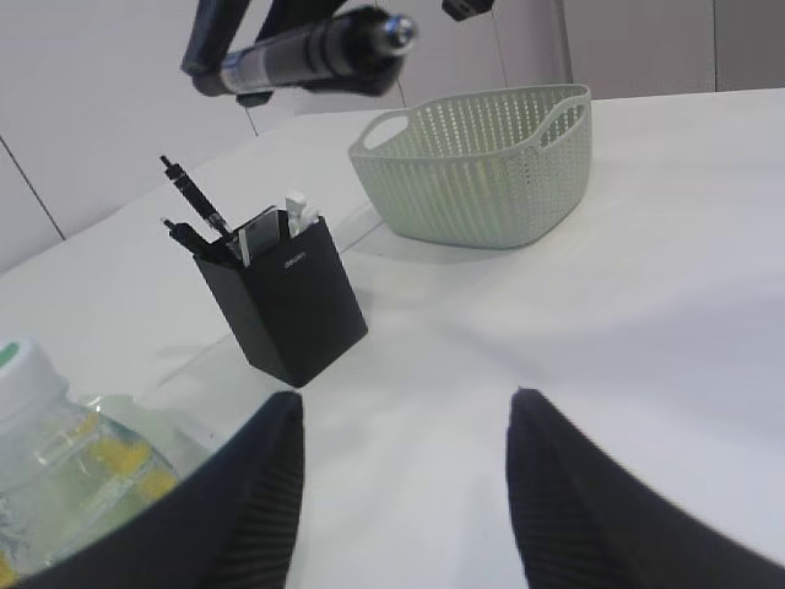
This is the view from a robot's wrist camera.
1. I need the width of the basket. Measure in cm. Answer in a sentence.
The estimated width of the basket is 21.0 cm.
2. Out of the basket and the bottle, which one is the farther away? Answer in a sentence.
Comparing the basket with the bottle, the object at greater depth is the basket.
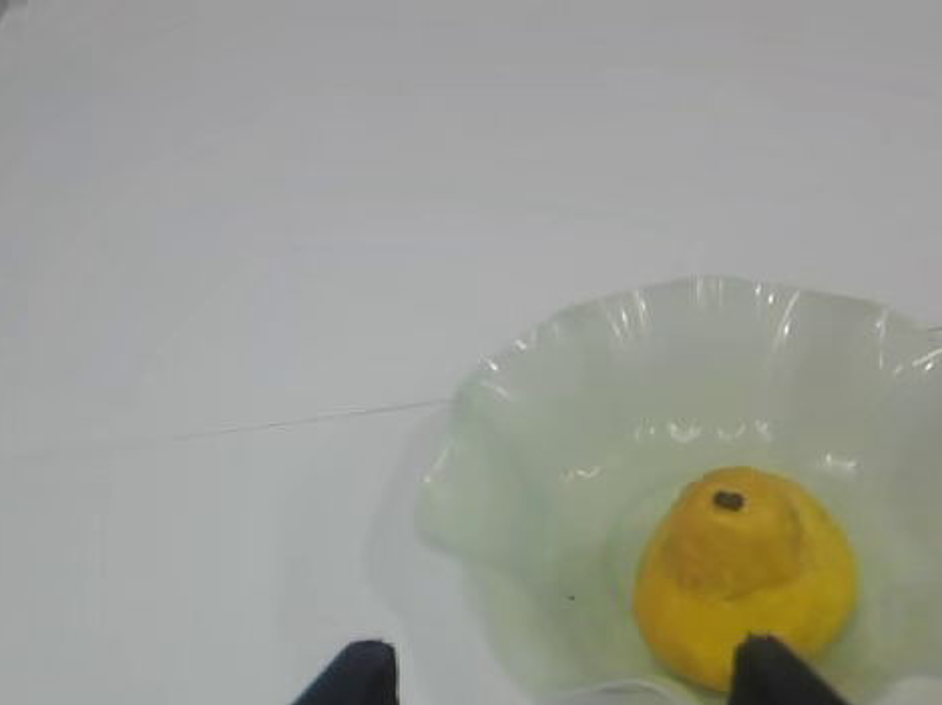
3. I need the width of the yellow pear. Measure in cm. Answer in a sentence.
The estimated width of the yellow pear is 7.2 cm.
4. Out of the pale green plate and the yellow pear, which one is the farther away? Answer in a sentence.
Comparing the pale green plate with the yellow pear, the object at greater depth is the pale green plate.
